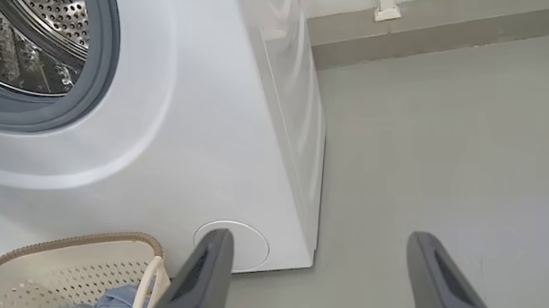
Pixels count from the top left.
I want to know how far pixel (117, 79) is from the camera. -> 508 millimetres
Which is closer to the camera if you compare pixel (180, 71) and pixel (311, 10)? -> pixel (180, 71)
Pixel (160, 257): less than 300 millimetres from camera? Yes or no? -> no
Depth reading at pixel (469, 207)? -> 657 millimetres
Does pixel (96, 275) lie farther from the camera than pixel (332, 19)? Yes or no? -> no
